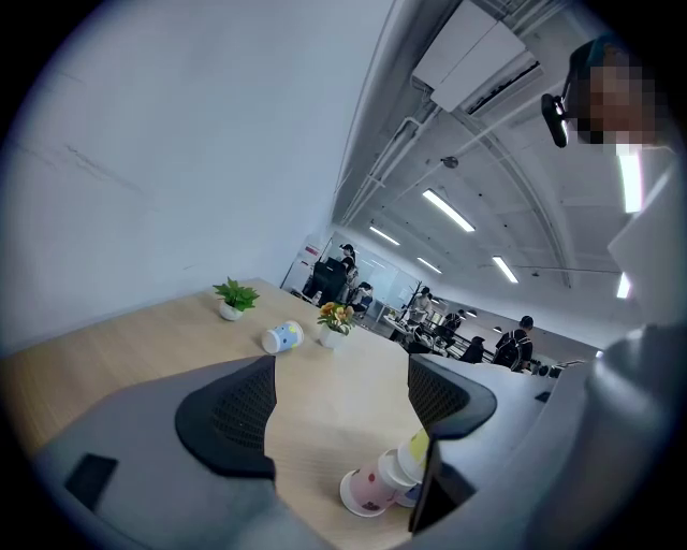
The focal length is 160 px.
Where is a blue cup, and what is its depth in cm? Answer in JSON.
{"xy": [282, 338], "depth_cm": 34.1}
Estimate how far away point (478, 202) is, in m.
2.73
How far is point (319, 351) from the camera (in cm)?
46.7
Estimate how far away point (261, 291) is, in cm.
69.0
